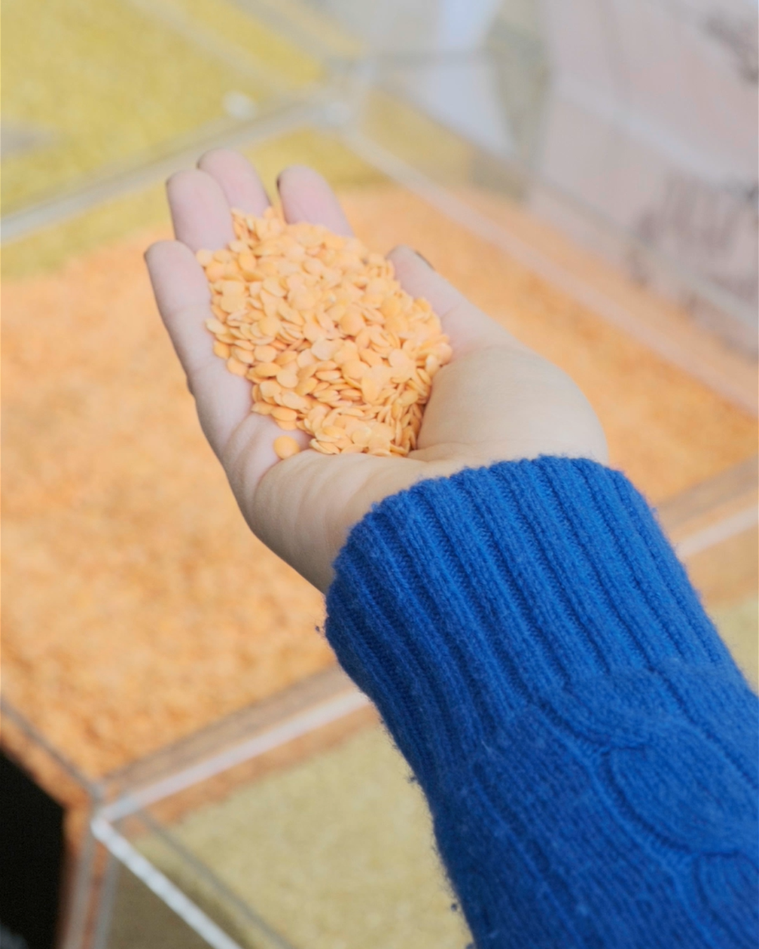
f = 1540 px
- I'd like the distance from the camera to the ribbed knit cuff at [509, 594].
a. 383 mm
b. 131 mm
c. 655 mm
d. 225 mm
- a.
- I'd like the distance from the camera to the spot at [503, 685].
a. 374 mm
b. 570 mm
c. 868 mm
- a.
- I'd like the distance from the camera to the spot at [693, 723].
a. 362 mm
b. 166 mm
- a.
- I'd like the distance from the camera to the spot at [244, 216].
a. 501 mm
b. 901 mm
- a.
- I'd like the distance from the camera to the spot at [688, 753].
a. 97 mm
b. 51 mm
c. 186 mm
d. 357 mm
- d.
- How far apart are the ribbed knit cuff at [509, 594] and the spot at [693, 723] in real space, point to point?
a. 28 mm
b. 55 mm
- b.
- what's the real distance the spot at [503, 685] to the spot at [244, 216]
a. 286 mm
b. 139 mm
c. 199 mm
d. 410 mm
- c.
